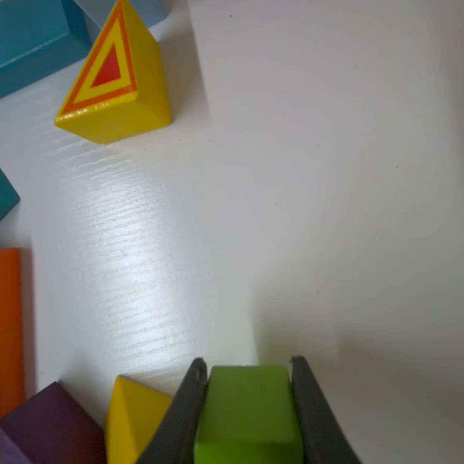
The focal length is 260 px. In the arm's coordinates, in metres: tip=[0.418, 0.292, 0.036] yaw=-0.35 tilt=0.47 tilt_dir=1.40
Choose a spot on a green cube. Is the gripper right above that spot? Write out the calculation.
Green cube: pixel (249, 426)
Where the gripper would land: (246, 375)
Gap right in the image ≈ 0.003 m
Gap up in the image ≈ 0.001 m
Image right, in the arm's axes = (cos(yaw), sin(yaw)) = (cos(-0.35), sin(-0.35)) = (0.939, -0.343)
Image up, in the arm's axes = (-sin(yaw), cos(yaw)) = (0.343, 0.939)
Move = gap right × image right + gap up × image up = 0.003 × (0.939, -0.343) + 0.001 × (0.343, 0.939) = (0.003, 0.000) m
Goal = tip + move = (0.418, 0.292) + (0.003, 0.000) = (0.421, 0.292) m
Distance to move = √(0.003² + 0.000²) = 0.003 m
Lined up (within 0.02 m)? 0.003 < 0.02, so yes
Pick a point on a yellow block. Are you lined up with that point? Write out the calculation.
Yellow block: pixel (115, 105)
Where the gripper would land: (246, 375)
Gap right in the image ≈ -0.052 m
Gap up in the image ≈ 0.095 m
Image right, in the arm's axes = (cos(yaw), sin(yaw)) = (cos(-0.35), sin(-0.35)) = (0.939, -0.343)
Image up, in the arm's axes = (-sin(yaw), cos(yaw)) = (0.343, 0.939)
Move = gap right × image right + gap up × image up = -0.052 × (0.939, -0.343) + 0.095 × (0.343, 0.939) = (-0.016, 0.107) m
Goal = tip + move = (0.418, 0.292) + (-0.016, 0.107) = (0.402, 0.399) m
Distance to move = √((-0.016)² + 0.107²) = 0.108 m
Lined up (within 0.02 m)? 0.108 ≥ 0.02, so no
